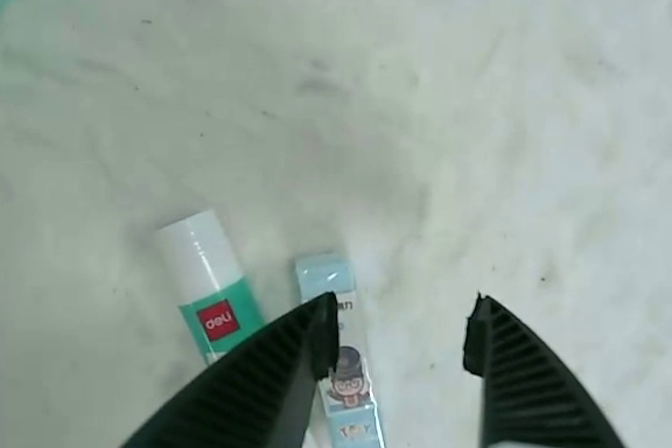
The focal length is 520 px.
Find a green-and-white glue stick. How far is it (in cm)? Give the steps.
Pixel: (217, 306)
Edge pixels: (181, 298), (240, 270)
Size in the image = √((240 − 181)² + (298 − 270)²) = 65 px
Real size ≈ 1.8 cm
Distance = focal length × real size ÷ size in the image = 520 × 1.8 ÷ 65 = 14.4 cm
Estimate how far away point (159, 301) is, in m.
0.16
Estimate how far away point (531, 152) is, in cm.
16.3
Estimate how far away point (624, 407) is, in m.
0.17
